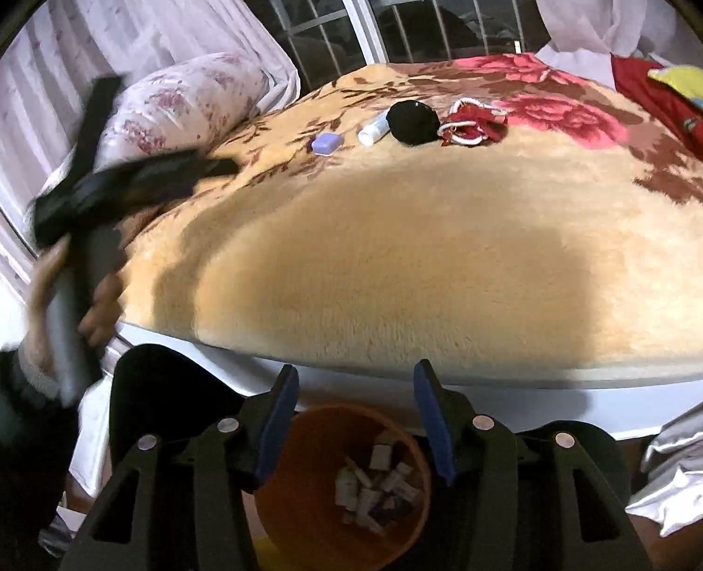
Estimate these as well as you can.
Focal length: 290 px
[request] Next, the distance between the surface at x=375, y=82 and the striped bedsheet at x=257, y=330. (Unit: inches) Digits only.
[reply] No striped bedsheet visible.
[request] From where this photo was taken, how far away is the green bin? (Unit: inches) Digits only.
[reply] Green bin not found.
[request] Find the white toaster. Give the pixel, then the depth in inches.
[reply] Not in this picture.
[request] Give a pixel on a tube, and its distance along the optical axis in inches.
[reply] x=375, y=128, 12.4 inches
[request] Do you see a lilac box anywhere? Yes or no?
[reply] Yes.
